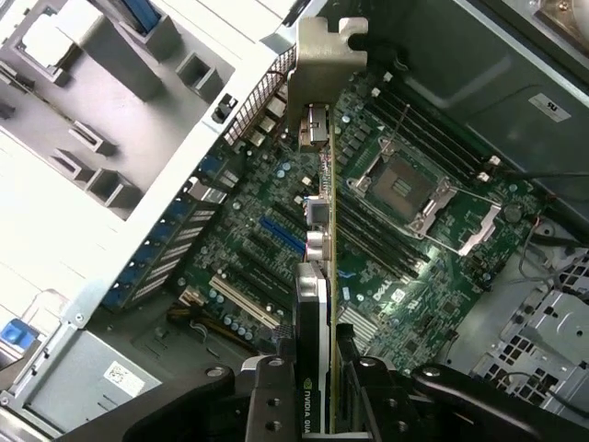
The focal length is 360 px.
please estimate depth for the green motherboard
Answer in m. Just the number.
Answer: 0.395
